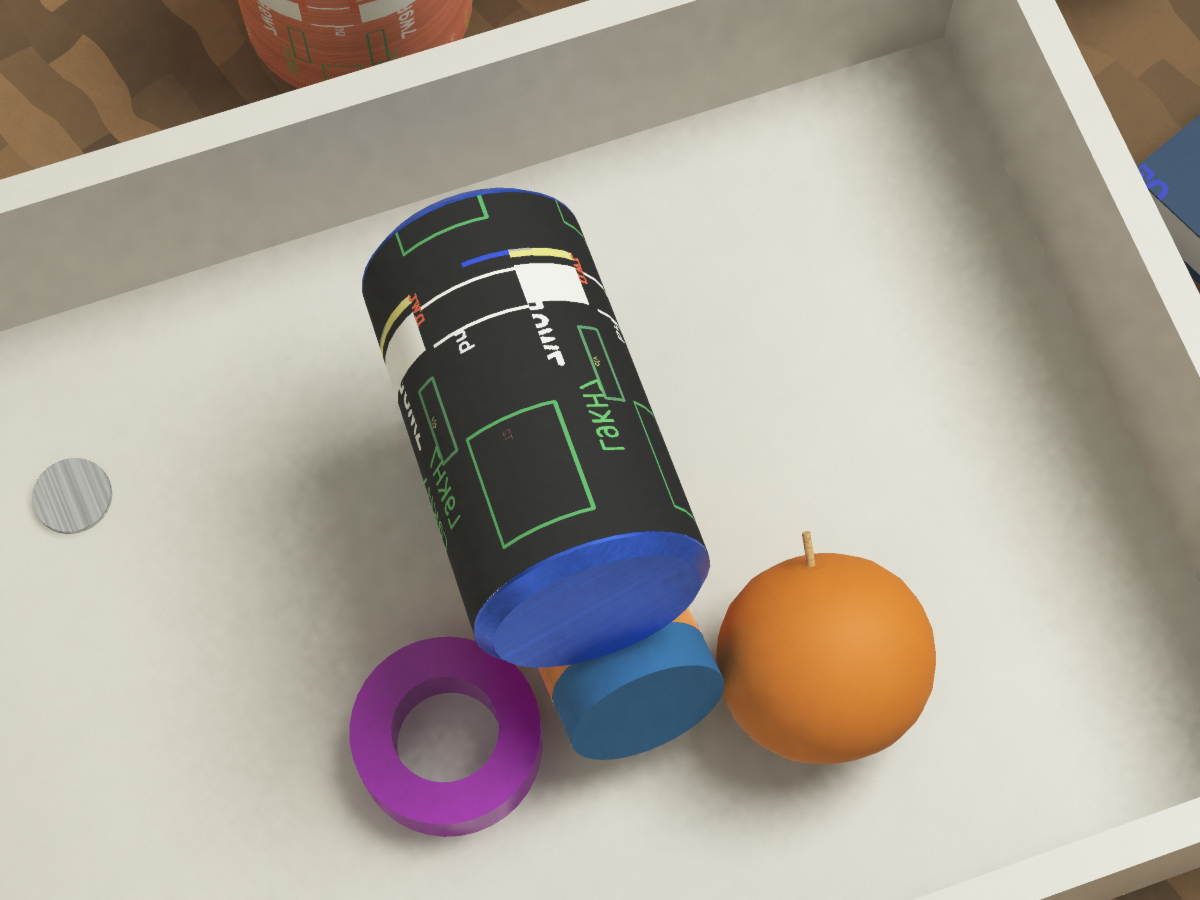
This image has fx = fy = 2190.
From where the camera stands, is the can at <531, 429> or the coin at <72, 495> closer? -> The can
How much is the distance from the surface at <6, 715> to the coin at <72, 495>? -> 2.9 inches
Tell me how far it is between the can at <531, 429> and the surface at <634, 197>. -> 7.2 inches
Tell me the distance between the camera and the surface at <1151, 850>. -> 22.9 inches
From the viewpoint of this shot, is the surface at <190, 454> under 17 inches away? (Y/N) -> N
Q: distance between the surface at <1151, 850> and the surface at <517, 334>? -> 8.6 inches
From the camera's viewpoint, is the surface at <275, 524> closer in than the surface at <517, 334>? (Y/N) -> N
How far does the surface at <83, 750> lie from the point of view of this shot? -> 26.3 inches
